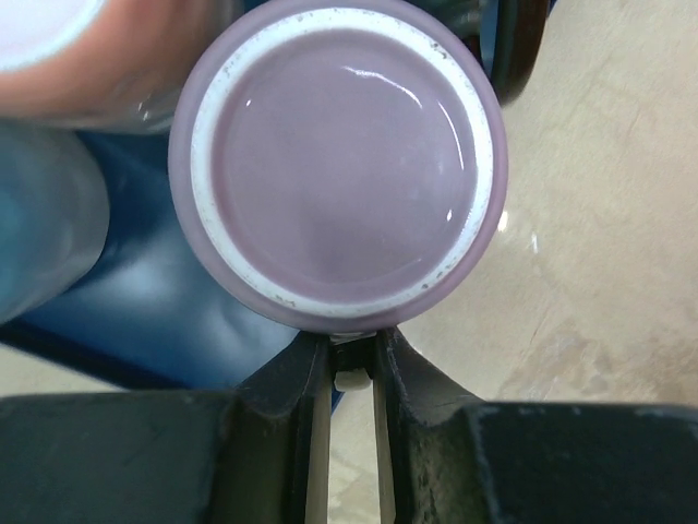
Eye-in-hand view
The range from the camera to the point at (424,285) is 0.10 m.
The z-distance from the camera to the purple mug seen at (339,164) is 0.10 m.
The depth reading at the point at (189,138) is 0.09 m.
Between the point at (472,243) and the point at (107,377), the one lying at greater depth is the point at (107,377).
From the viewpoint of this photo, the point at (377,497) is 0.23 m away.
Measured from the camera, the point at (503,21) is 0.12 m away.
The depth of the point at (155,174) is 0.18 m.
